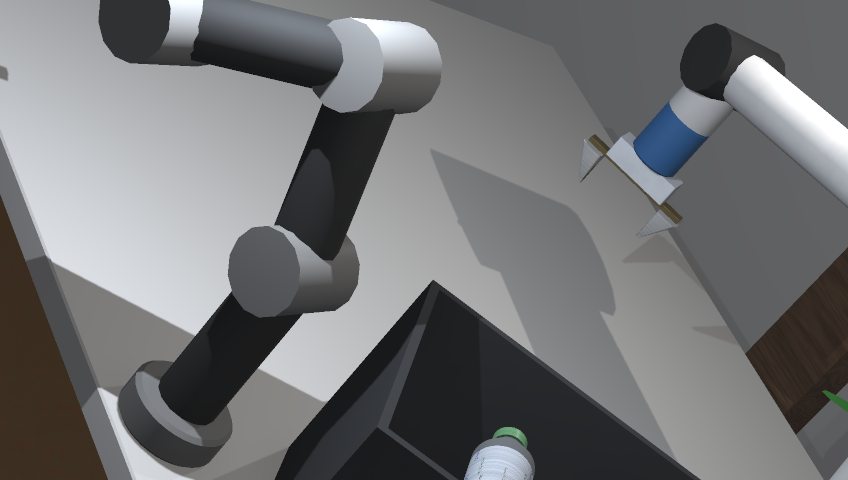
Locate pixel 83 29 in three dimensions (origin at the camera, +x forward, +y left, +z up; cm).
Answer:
(243.3, 35.3, 21.8)

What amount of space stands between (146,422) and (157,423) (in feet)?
0.04

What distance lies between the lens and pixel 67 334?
2.04m

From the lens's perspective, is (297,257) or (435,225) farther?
(435,225)

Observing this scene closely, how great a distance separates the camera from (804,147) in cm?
231.0

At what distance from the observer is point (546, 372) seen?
201.6cm

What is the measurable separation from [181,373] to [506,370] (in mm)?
281

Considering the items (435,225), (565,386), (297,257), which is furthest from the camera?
(435,225)

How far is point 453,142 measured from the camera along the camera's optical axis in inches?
110.26

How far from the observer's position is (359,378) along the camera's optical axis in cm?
200.3

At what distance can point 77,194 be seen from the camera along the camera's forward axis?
2.19m

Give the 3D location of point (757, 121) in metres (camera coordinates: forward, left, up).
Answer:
(2.386, -0.339, 0.121)

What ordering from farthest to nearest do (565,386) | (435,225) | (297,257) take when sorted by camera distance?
(435,225)
(565,386)
(297,257)

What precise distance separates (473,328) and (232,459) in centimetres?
23.9

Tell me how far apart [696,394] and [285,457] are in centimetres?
76.8

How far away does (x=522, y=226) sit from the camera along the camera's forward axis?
2748mm

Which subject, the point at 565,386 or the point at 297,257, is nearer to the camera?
the point at 297,257

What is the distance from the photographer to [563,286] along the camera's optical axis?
8.853 feet

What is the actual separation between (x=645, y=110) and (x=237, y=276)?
2651mm

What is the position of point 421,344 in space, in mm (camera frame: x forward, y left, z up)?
(2025, 2, -90)

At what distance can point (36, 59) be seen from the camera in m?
2.33

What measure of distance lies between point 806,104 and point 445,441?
0.56 m
